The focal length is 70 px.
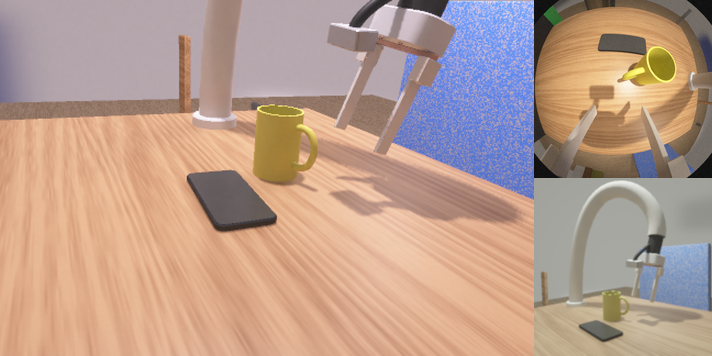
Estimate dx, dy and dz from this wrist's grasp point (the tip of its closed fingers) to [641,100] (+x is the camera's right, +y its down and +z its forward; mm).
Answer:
(61, -5, 73)

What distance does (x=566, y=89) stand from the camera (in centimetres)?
16.7

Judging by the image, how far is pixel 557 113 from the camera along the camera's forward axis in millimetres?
162

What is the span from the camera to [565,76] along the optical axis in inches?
6.50

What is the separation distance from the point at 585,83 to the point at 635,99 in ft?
0.48

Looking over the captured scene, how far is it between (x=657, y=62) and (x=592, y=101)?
0.20m

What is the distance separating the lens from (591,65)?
17.4 cm

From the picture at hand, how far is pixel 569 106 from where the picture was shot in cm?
16.8

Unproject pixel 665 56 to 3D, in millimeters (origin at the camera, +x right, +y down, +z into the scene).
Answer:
(87, -66, 108)

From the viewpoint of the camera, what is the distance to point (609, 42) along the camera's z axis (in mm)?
168

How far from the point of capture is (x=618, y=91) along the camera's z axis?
182 mm

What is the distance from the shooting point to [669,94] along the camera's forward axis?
19.7cm

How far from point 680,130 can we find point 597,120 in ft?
1.25

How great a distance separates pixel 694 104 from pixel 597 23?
602 mm

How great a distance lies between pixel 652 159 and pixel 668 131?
1.32m

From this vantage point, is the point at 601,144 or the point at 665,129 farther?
the point at 665,129

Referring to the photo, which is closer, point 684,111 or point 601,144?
point 601,144

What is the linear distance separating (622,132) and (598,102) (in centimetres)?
11.9

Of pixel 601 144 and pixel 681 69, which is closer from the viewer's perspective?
pixel 601 144

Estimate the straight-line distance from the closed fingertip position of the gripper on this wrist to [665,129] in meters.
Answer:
0.23

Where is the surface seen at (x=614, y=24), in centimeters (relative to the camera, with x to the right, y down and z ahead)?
(-3.1, -24.4, 17.6)

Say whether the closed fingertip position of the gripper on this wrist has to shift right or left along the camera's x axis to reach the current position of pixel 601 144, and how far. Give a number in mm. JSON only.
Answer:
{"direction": "left", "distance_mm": 69}

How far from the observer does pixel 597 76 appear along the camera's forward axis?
17.6 centimetres

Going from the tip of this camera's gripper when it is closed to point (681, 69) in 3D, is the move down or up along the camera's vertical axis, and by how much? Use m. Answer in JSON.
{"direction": "up", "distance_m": 0.119}

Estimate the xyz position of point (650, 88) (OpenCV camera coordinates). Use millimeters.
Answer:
(82, -1, 190)
